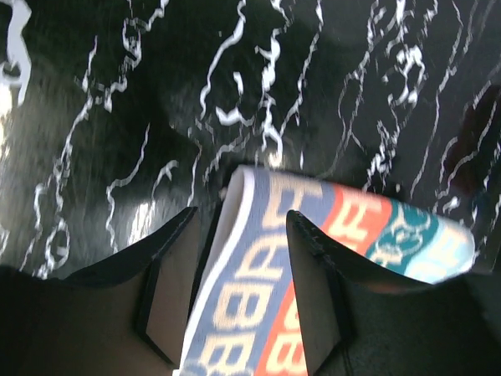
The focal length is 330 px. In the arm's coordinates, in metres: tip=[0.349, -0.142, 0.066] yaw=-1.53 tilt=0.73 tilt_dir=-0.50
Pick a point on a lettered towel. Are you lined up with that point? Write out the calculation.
Lettered towel: pixel (242, 330)
Spot straight below the gripper: (203, 186)
Gap right in the image ≈ 0.025 m
Gap up in the image ≈ -0.107 m
Image right, in the arm's axes = (cos(yaw), sin(yaw)) = (cos(-1.53), sin(-1.53)) = (0.041, -0.999)
Image up, in the arm's axes = (-sin(yaw), cos(yaw)) = (0.999, 0.041)
Move = gap right × image right + gap up × image up = 0.025 × (0.041, -0.999) + (-0.107) × (0.999, 0.041) = (-0.106, -0.029) m
Target = tip + move = (0.349, -0.142) + (-0.106, -0.029) = (0.243, -0.171) m
Distance to move = √((-0.106)² + (-0.029)²) = 0.110 m
Lined up (within 0.02 m)? 0.110 ≥ 0.02, so no
